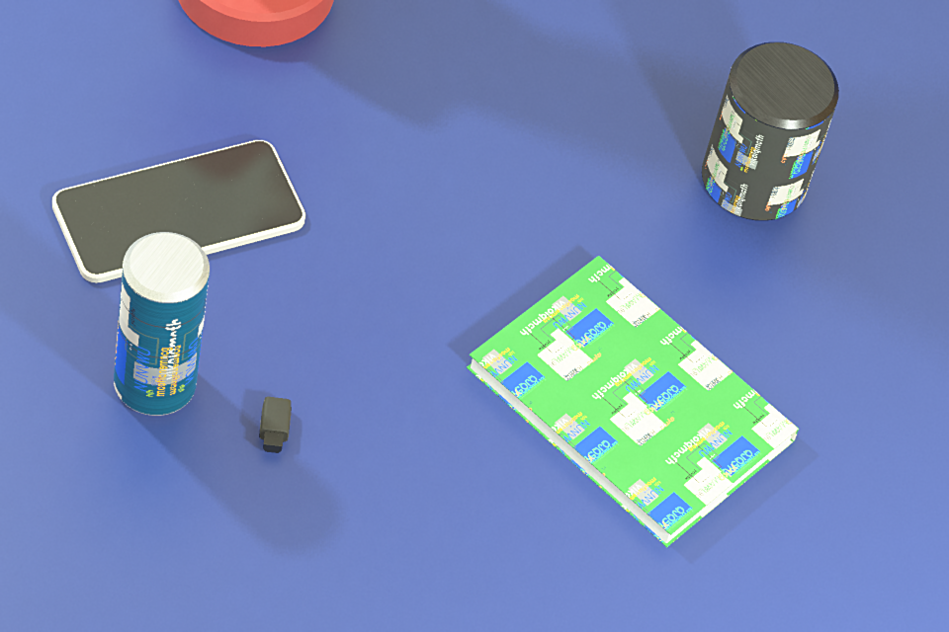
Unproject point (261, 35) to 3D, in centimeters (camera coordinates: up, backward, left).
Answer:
(19.3, -240.6, 14.6)

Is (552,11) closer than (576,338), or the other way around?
(576,338)

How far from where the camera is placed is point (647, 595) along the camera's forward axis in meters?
2.206

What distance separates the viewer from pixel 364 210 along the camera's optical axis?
2.351 meters

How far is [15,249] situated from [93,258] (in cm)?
5.3

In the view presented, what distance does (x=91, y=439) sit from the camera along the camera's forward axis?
221.9cm

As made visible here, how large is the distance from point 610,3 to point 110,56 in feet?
1.179

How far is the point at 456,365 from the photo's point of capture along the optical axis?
2288mm

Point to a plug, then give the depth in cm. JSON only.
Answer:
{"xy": [275, 423], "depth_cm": 222.9}

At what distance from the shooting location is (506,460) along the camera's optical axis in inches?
88.62

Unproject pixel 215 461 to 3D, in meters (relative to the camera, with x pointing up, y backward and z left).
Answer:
(-0.093, -2.222, 0.164)

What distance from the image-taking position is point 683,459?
2250 millimetres

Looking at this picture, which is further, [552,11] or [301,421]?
[552,11]

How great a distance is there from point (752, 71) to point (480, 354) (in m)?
0.263

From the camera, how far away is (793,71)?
2326mm

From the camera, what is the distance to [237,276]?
2.307 m

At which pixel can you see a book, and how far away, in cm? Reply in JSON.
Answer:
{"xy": [632, 400], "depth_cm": 227.1}

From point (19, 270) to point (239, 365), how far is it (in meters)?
0.160
